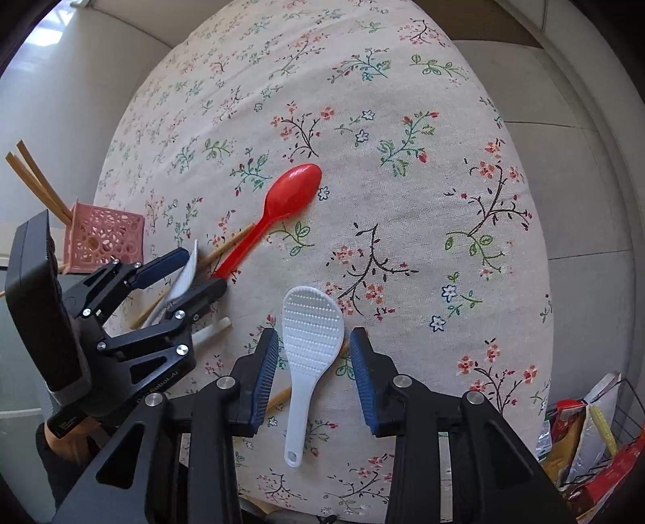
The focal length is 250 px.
Tell me the distance from the viewpoint to the pink basket at (103, 238). (Unit: centimetres) Number only. 20.1
Would pixel (496, 170) be farther from the viewpoint than pixel (228, 388)? yes
Report the depth value at pixel (221, 124). (Unit: centimetres) Number only. 20.3
